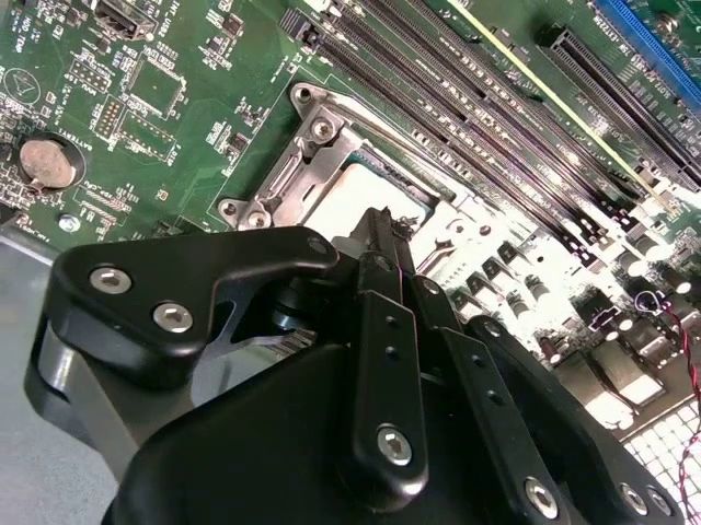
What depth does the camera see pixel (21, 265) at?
Estimated at 18.7 centimeters.
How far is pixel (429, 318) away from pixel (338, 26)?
The distance is about 10.2 centimeters.
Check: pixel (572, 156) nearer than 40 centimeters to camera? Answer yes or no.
yes
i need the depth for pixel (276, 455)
It's about 6.1 centimeters away.
